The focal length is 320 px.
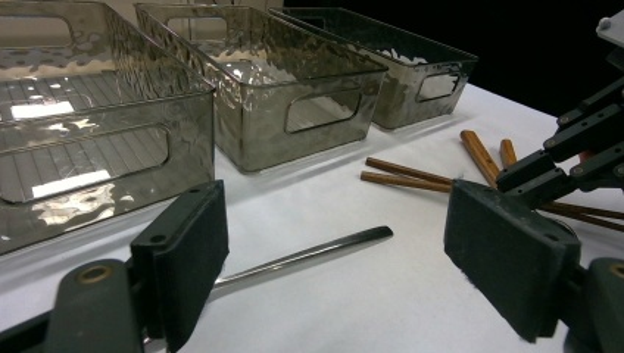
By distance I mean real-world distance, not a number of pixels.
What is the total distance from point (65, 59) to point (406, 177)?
0.38m

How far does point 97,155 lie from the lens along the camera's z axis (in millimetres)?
247

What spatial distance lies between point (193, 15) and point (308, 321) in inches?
15.70

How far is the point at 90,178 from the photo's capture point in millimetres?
226

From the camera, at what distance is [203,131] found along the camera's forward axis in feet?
0.70

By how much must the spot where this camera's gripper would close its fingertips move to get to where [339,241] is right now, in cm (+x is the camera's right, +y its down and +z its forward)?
(0.9, 3.6, 10.1)

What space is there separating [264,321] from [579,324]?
13.6 centimetres

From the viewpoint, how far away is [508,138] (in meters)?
0.40

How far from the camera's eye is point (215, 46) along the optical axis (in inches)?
17.59

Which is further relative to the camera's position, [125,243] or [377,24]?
[377,24]

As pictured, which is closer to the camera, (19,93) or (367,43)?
(19,93)

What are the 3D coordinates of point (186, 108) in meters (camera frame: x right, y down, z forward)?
(-0.076, -0.042, 0.194)

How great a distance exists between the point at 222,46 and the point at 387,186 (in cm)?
32.5

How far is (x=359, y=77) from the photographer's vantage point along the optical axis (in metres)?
0.28

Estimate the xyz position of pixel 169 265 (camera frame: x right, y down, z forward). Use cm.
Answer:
(-2.9, 1.8, 6.4)

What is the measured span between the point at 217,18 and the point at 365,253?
0.38m

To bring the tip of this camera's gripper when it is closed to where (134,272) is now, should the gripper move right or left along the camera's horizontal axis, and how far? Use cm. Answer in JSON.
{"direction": "left", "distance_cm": 4.6}

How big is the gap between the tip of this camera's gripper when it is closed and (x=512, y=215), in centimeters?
5.4

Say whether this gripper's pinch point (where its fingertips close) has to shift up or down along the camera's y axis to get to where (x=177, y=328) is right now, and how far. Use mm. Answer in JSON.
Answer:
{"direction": "down", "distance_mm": 25}

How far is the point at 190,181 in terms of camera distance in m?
0.23

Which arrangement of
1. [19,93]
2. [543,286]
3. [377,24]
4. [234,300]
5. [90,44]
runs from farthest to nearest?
[377,24]
[90,44]
[19,93]
[234,300]
[543,286]

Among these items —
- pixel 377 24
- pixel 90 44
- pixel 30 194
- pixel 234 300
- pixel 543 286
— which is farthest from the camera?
pixel 377 24

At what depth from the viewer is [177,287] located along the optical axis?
0.218 ft

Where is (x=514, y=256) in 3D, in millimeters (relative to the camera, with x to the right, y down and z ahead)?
(46, 18, 73)

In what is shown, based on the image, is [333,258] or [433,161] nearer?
[333,258]

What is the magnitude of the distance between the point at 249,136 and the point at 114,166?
0.343 feet

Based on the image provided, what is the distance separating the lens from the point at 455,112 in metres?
0.45
